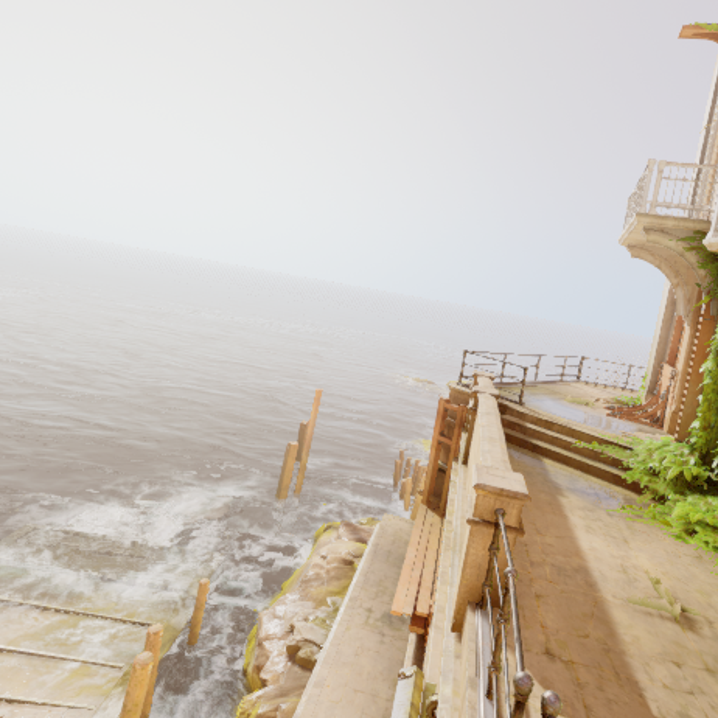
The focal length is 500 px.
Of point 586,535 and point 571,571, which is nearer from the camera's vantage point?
point 571,571

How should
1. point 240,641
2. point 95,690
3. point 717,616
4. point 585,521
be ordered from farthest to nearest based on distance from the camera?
point 240,641 → point 95,690 → point 585,521 → point 717,616

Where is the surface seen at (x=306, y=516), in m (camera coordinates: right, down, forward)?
(-2.34, 7.33, 24.38)

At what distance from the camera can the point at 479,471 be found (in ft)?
17.1

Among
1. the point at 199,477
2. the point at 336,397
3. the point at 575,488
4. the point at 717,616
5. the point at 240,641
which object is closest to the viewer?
the point at 717,616

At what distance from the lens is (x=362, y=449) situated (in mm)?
34910

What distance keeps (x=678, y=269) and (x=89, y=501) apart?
2398 cm

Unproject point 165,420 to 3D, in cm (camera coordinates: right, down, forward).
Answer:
(-1272, 393, 3474)

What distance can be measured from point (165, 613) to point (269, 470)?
13658mm

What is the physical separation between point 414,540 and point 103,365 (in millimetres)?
42265

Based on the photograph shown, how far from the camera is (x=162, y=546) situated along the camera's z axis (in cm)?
1907

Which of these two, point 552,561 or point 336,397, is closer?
point 552,561

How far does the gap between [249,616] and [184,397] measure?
26.8m

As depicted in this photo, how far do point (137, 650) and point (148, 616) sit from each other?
1.39 meters

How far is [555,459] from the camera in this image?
33.4 ft

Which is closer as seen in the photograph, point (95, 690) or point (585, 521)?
point (585, 521)

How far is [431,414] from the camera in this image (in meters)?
48.1

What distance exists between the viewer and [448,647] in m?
4.94

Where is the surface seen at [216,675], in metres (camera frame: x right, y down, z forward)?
(-3.81, 8.60, 14.76)

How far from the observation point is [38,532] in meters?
18.8

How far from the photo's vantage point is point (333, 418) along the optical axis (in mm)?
41309

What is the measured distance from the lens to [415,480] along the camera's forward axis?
25.7 meters

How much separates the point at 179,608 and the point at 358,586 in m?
6.22
